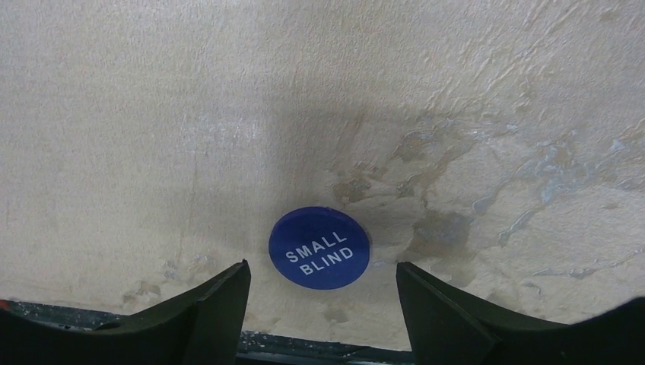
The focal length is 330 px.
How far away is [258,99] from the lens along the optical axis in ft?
0.411

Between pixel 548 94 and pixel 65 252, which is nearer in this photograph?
pixel 548 94

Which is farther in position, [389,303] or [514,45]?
[389,303]

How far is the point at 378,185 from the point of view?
13.9cm

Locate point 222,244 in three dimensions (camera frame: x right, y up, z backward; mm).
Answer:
(-52, -29, -163)

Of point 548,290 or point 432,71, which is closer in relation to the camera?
point 432,71

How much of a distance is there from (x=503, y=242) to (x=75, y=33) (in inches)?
7.52

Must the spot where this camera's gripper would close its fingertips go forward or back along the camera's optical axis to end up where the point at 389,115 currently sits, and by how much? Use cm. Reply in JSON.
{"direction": "back", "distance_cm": 2.3}

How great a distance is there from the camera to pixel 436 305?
0.094 metres

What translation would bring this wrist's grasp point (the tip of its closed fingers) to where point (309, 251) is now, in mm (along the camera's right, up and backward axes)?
(-7, 6, -9)

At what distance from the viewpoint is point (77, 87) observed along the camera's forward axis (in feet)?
0.425

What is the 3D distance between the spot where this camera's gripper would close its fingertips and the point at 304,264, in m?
0.016

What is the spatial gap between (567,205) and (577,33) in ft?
0.221

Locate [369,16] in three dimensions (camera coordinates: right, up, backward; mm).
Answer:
(13, 56, -108)

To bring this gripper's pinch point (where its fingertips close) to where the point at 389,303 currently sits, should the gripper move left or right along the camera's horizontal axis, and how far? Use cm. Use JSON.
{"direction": "right", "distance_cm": 3.4}

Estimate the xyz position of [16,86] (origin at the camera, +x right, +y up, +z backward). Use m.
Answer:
(-0.126, 0.040, -0.132)

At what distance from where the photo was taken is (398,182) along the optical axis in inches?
5.38

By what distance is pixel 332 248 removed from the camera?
0.153 meters

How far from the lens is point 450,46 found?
0.110 metres

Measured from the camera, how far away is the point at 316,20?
4.33 inches

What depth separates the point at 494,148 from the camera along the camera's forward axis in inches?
4.94

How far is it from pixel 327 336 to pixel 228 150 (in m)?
0.122

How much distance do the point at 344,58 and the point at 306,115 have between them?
25 millimetres

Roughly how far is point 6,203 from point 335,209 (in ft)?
0.542

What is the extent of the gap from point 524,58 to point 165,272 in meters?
0.190
